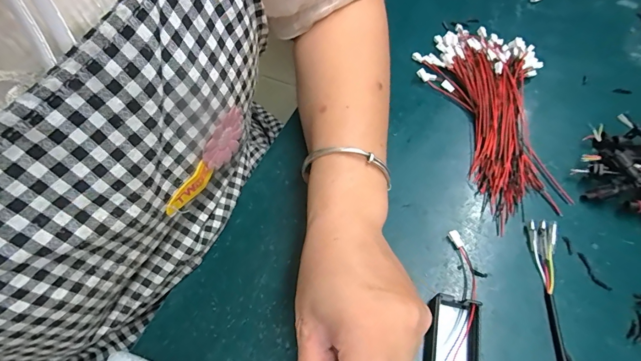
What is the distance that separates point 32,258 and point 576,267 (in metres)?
0.329

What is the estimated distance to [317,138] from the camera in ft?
0.849

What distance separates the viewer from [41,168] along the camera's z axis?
5.55 inches

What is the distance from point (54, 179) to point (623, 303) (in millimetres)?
346

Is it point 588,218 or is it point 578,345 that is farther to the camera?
point 588,218

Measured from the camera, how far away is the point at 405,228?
0.924ft

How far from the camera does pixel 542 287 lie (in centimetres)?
25.0

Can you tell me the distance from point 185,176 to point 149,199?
2.4 centimetres

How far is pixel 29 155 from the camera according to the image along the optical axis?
137mm

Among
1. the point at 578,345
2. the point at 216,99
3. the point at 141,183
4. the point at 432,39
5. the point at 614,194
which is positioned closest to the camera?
the point at 141,183

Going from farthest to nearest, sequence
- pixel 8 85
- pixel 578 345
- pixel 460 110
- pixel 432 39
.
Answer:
pixel 432 39, pixel 460 110, pixel 578 345, pixel 8 85

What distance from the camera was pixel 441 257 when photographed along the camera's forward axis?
267 millimetres

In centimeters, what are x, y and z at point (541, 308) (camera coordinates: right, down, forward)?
(15.3, 8.9, 24.4)

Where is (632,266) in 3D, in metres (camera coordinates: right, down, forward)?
(0.227, 0.063, 0.255)

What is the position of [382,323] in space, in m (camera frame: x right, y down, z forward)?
(0.030, 0.069, 0.168)

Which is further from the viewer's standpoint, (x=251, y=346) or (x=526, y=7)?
(x=526, y=7)

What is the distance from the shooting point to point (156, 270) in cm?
22.9

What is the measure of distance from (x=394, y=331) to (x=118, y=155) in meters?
0.152

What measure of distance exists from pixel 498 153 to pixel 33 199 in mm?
311

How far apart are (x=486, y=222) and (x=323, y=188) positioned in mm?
142

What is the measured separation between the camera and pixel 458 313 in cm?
25.0

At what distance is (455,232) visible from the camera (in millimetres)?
268

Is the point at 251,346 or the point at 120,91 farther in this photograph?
the point at 251,346
